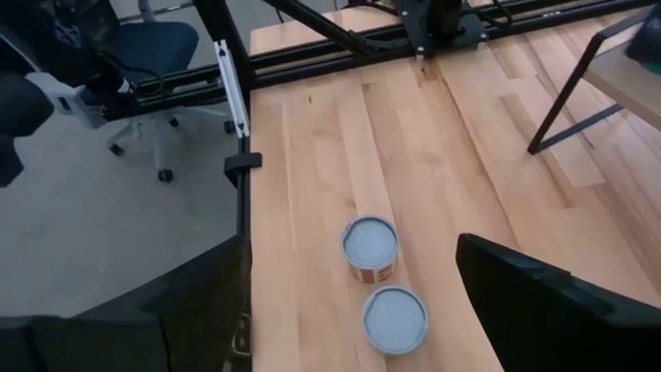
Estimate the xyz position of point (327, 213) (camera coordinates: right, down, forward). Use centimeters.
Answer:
(0.0, 3.4, 45.9)

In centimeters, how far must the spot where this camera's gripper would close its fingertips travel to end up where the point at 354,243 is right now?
27.3

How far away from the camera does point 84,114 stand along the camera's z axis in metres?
1.325

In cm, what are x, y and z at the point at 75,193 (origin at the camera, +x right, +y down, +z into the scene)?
(-128.8, 2.7, 169.4)

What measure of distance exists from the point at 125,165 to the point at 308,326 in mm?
1733

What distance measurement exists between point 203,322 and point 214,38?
544mm

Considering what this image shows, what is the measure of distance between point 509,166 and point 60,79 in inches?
27.61

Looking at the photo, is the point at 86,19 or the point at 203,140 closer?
the point at 86,19

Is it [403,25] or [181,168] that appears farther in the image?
[181,168]

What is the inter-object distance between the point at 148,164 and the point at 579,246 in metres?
1.819

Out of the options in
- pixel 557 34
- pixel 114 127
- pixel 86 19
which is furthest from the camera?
pixel 114 127

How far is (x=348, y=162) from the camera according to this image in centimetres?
49.8

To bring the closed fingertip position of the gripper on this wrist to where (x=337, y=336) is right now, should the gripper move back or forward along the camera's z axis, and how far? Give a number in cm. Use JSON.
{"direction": "forward", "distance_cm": 26.6}

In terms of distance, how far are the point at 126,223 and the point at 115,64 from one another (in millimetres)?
1195

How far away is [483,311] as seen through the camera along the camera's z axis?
0.095 metres

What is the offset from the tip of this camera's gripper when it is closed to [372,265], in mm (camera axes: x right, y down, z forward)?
(38, 64, 253)

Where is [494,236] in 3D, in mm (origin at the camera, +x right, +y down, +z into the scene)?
(204, 58, 409)

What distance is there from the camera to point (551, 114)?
0.397 metres

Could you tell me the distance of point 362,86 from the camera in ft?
1.888

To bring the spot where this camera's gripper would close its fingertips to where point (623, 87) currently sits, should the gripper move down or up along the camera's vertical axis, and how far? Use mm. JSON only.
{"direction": "up", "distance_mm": 115}

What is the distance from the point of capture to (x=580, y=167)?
438mm

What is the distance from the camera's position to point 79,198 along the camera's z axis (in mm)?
1674

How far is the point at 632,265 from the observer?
36.9 centimetres

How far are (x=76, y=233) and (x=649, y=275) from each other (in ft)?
6.419

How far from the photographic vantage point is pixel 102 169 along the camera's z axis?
175.1 centimetres

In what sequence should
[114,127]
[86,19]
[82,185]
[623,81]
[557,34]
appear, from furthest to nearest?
[114,127] > [82,185] > [86,19] > [557,34] > [623,81]

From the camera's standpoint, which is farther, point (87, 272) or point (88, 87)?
point (87, 272)
